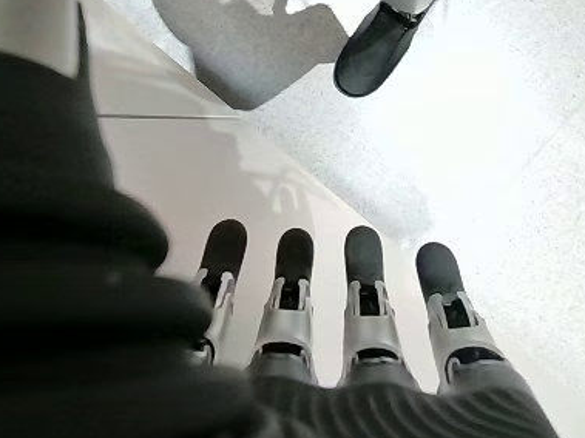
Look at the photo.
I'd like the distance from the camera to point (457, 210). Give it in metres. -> About 0.561 m.
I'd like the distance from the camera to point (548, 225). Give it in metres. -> About 0.559 m.
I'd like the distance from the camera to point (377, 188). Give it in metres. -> About 0.565 m.
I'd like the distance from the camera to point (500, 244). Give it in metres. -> About 0.559 m.
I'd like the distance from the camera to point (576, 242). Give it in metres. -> About 0.559 m.
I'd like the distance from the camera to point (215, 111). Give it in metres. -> About 0.403 m.
